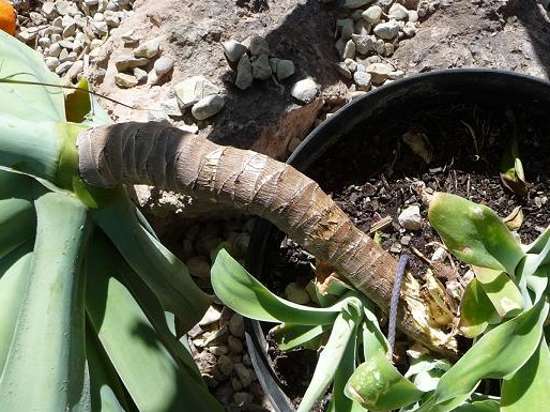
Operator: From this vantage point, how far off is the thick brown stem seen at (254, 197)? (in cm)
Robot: Close to 77.7 centimetres.
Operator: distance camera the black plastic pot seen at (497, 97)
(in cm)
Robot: It's roughly 97.9 centimetres from the lens.
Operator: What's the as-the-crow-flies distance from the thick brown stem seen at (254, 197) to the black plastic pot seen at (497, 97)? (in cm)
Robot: About 31.1 centimetres.
